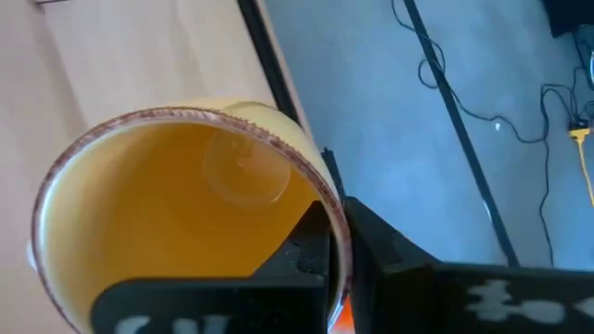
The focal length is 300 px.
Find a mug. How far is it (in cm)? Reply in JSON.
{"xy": [180, 190], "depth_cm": 14.6}
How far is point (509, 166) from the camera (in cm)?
171.5
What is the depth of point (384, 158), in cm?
145.3
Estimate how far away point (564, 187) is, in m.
1.84
